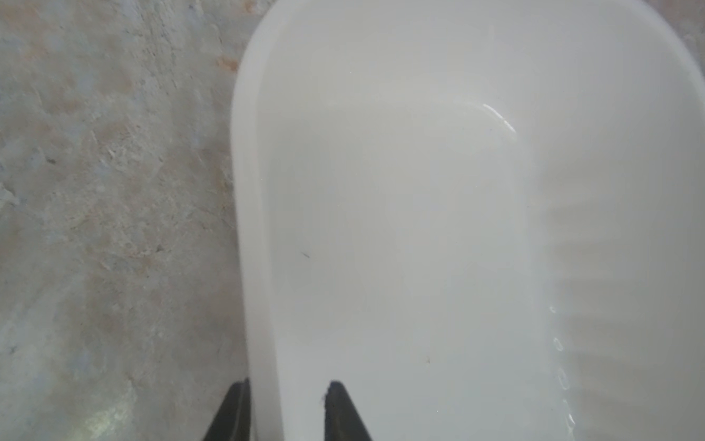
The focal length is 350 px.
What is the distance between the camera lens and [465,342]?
6.86 inches

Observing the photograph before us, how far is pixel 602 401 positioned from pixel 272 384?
0.537 ft

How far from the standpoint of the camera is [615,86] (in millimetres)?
151

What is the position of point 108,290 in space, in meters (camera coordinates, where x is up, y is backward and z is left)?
(-0.024, -0.117, 0.089)

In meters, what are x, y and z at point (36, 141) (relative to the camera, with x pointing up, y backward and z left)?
(0.027, -0.110, 0.117)

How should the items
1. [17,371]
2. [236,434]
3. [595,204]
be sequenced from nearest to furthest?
[236,434] < [17,371] < [595,204]

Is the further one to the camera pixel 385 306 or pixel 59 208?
pixel 385 306

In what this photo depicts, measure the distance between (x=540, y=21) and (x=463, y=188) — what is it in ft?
0.232

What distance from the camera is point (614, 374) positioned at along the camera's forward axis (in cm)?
17.4

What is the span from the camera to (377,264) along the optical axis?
161 millimetres

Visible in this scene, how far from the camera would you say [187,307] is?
128 millimetres

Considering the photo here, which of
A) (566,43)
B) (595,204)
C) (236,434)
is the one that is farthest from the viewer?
(595,204)

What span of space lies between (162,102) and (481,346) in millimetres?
171

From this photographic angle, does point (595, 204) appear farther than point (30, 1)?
Yes

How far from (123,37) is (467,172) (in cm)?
16.4

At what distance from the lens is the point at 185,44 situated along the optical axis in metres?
0.135

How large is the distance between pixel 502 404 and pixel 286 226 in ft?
0.400

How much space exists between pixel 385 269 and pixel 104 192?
0.390 ft

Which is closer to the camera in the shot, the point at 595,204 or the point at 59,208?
the point at 59,208

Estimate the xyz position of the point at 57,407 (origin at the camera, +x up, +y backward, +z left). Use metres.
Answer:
(-0.061, -0.109, 0.101)

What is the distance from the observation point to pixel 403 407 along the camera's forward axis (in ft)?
0.525

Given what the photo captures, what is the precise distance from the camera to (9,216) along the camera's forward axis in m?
0.106

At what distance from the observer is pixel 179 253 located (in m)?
0.128
